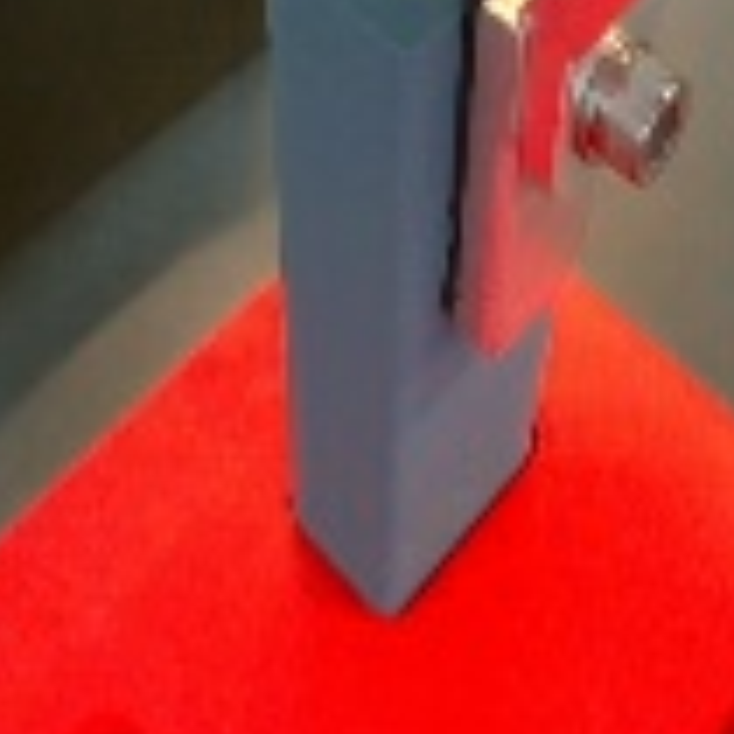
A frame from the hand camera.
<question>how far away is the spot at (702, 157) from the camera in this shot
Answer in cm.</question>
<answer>30.1 centimeters</answer>
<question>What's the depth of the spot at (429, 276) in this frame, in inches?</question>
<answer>5.6 inches</answer>
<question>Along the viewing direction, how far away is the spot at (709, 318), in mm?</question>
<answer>275 millimeters</answer>
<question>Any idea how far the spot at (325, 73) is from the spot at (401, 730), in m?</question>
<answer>0.079 meters</answer>
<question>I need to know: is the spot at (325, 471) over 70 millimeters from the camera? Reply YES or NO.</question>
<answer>YES</answer>
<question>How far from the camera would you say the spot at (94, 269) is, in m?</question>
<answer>0.282 meters</answer>
